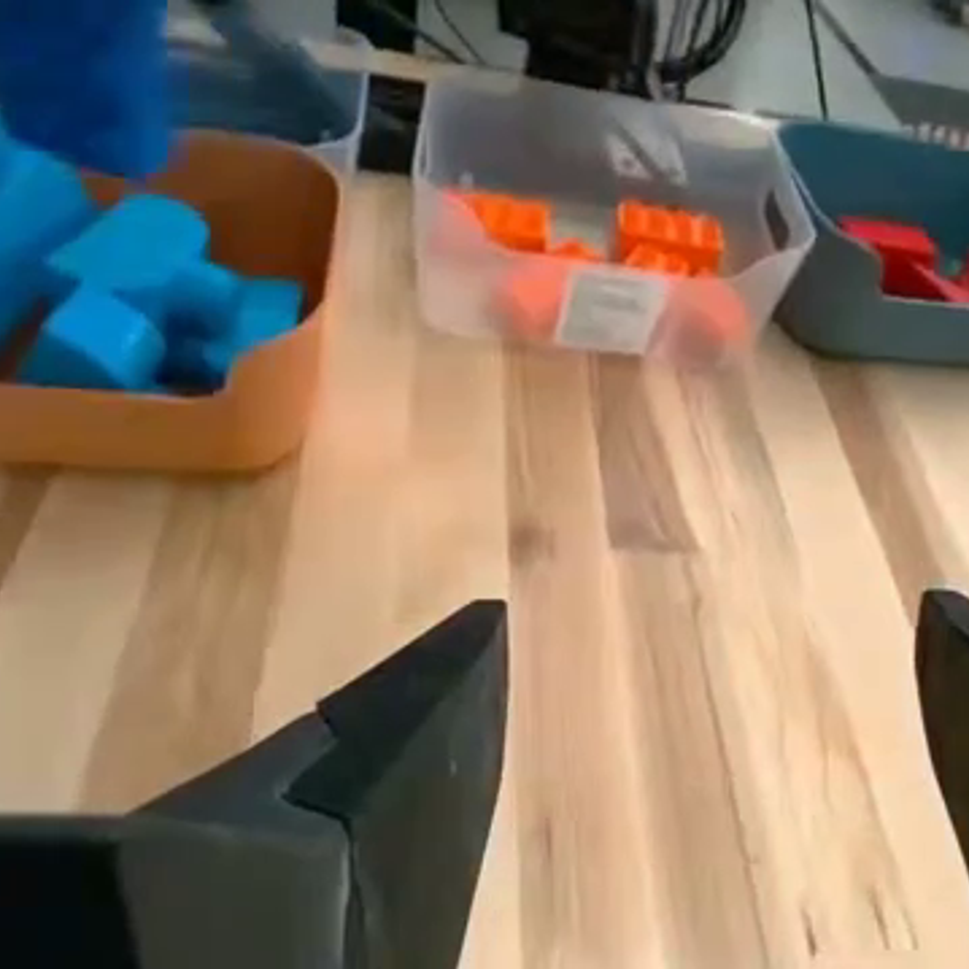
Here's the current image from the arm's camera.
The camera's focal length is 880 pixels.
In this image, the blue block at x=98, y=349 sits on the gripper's left.
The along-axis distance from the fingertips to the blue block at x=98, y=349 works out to twenty-one centimetres.
